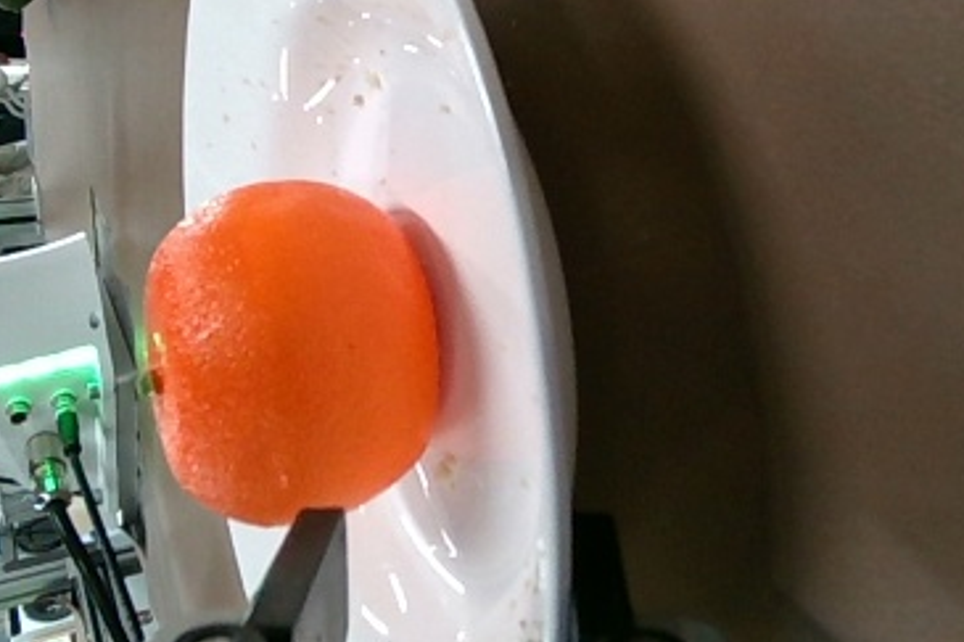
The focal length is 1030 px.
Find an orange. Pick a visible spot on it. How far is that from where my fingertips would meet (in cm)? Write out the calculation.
Where the fingertips would meet: pixel (457, 575), depth: about 16.4 cm
Orange: pixel (291, 310), depth: about 19.9 cm
Forward = object depth - fingertip depth = 19.9 - 16.4 = 3.5 cm
Right of the fingertips: about -3.4 cm
Down from the fingertips: about -3.9 cm
Straight-line distance = sqrt(forward^2 + right^2 + down^2) = sqrt(3.5^2 + (-3.4)^2 + (-3.9)^2) = 6.2 cm
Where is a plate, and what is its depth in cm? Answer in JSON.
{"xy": [339, 64], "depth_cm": 25.4}
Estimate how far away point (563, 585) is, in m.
0.12
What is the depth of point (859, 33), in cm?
12.4
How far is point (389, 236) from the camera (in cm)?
21.9
